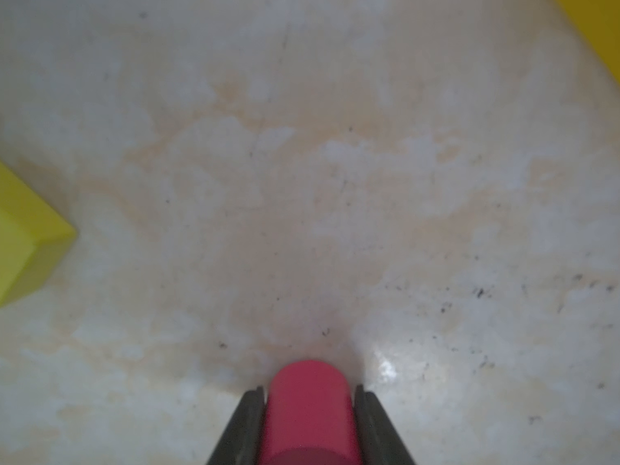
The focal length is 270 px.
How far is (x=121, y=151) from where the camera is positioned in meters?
0.077

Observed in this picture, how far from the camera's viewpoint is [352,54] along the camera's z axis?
7.3cm

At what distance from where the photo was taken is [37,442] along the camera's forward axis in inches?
3.98

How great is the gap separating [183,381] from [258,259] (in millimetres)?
51

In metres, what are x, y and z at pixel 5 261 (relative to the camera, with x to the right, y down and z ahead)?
(-0.083, 0.007, 0.071)

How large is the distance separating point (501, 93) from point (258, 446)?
0.108 metres

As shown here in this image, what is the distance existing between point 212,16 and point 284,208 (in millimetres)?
49

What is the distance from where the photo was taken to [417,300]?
0.087m

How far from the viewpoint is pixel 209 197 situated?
0.264 feet

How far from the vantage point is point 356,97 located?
0.075 meters

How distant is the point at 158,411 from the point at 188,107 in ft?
0.324

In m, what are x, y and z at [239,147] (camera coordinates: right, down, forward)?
(-0.020, -0.022, 0.077)

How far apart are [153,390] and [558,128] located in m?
0.147

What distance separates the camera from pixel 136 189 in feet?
0.262

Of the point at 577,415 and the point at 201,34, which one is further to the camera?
the point at 577,415

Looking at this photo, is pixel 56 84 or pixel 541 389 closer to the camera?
pixel 56 84

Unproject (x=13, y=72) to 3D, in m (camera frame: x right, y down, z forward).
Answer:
(-0.080, -0.040, 0.073)

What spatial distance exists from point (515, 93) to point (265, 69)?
6.5cm

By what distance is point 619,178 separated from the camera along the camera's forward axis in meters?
0.079

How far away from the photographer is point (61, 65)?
0.073 meters
